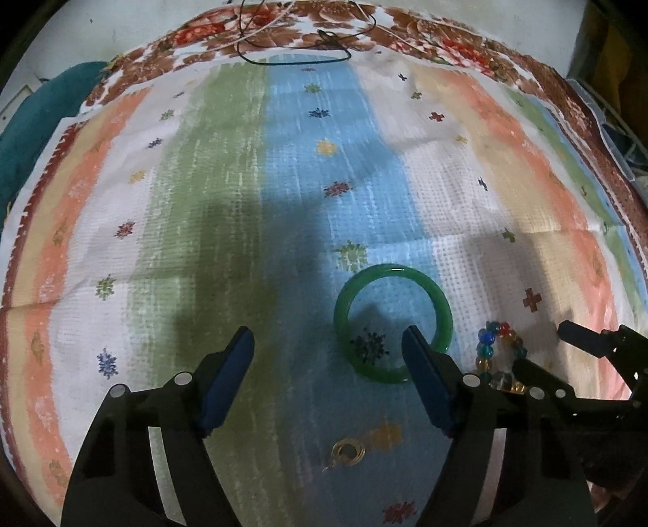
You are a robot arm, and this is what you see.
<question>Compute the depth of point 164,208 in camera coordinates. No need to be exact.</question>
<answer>Roughly 17 centimetres</answer>
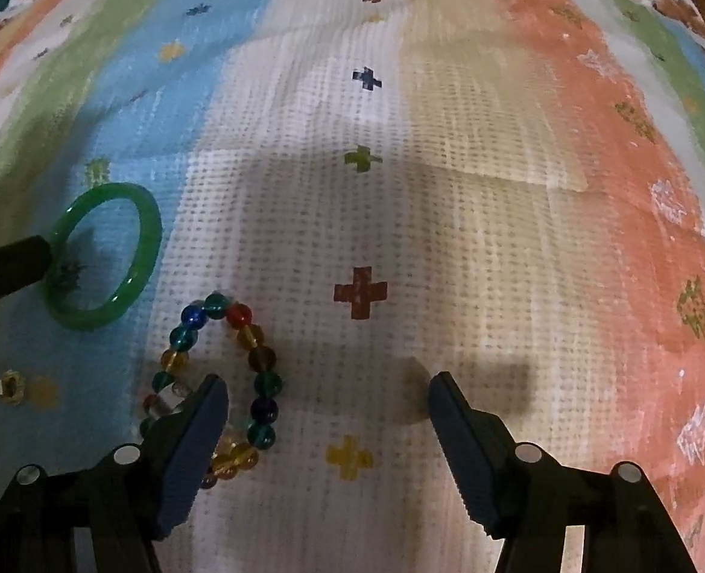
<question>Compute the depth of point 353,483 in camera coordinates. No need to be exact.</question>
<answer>Roughly 11 centimetres</answer>
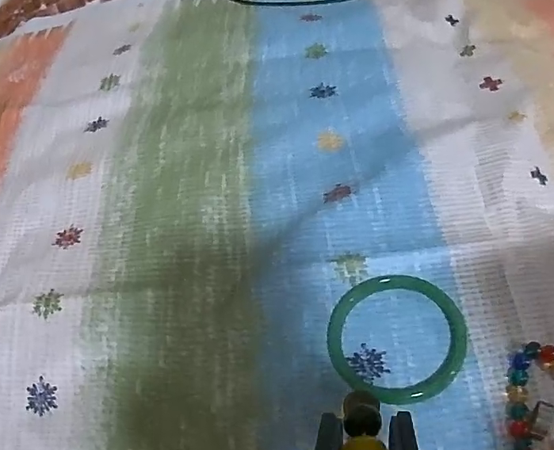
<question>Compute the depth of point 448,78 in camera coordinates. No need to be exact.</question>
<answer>Roughly 38 centimetres</answer>
